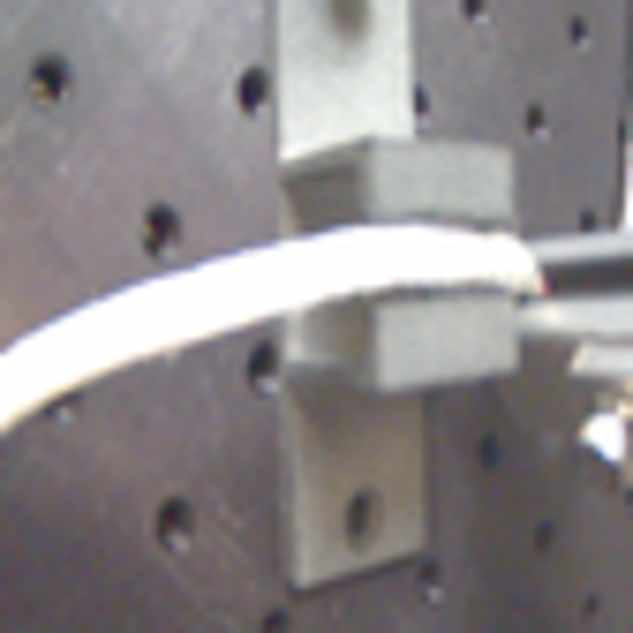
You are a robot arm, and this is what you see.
- checking depth order, the surface at (395, 621) or the surface at (478, 357) nearer the camera?
- The surface at (478, 357).
- I'd like the distance from the camera to the surface at (621, 41).
- 185mm.
- The surface at (177, 516) is how far from the camera?
- 127mm.
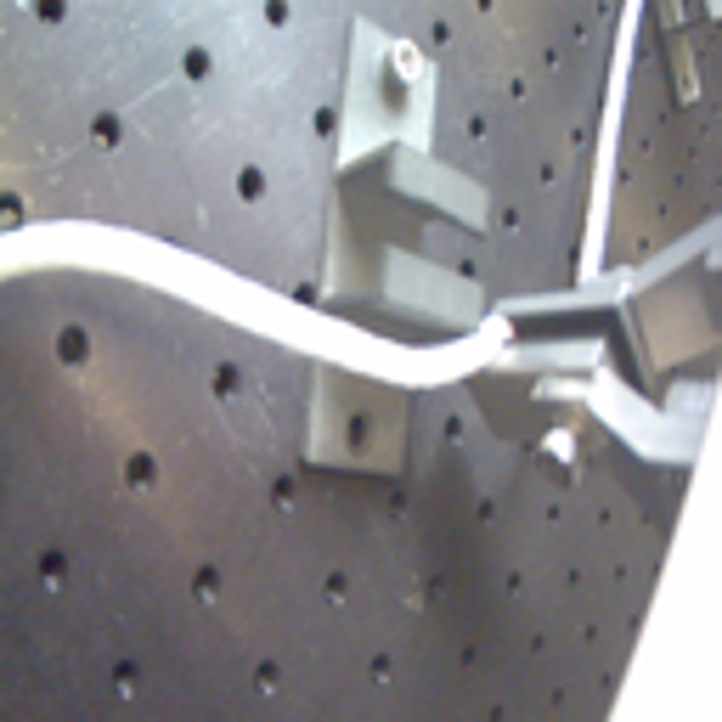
- I'd like the distance from the camera to the surface at (19, 555).
- 101mm.
- The surface at (313, 470) is how far from the camera?
- 140mm.
